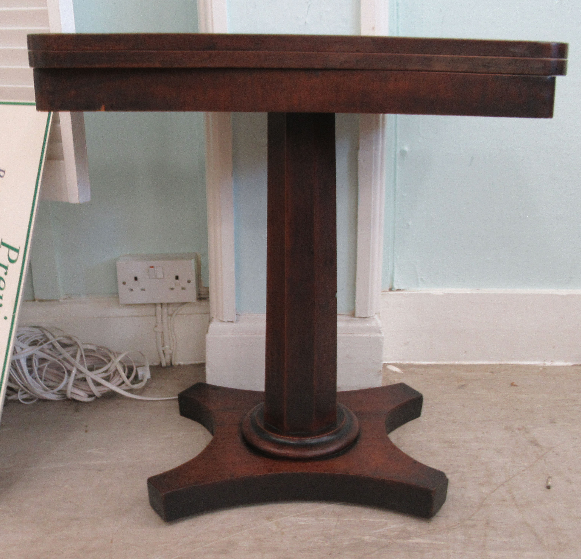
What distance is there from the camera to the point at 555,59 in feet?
2.14

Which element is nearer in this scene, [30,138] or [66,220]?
[30,138]

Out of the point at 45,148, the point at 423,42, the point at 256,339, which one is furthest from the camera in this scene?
the point at 256,339

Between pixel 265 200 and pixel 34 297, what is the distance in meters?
0.59

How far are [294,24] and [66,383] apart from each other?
843 mm

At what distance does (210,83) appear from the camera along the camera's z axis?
642 mm

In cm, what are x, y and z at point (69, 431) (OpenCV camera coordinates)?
(-41, 28, 105)

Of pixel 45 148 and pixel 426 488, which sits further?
pixel 45 148

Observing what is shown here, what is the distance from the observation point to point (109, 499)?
0.87m

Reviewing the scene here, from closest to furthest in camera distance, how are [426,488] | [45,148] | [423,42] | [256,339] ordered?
[423,42] < [426,488] < [45,148] < [256,339]

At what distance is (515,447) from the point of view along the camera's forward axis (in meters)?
1.00

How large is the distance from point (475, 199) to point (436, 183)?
0.10m

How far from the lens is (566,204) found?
129 cm

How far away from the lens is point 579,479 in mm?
909

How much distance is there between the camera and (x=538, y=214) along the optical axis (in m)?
1.29

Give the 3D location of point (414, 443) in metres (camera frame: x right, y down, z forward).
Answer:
(0.22, 0.29, 1.02)

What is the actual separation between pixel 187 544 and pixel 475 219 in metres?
0.91

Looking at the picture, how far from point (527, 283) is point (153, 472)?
0.93m

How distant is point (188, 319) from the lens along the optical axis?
4.28 feet

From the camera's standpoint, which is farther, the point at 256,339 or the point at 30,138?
the point at 256,339

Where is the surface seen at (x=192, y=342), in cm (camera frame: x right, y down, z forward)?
(-23, 15, 132)

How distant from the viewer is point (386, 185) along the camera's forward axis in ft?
4.12

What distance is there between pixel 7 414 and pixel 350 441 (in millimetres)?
679
